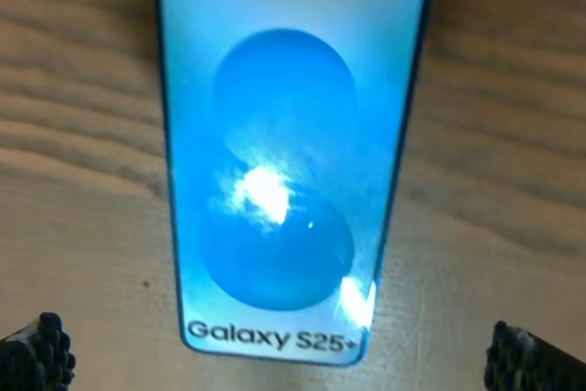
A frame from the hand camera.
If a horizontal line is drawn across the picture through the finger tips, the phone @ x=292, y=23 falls above it.
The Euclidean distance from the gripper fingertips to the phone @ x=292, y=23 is 8.5 centimeters.
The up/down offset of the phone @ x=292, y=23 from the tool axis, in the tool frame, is 6.1 centimeters up.
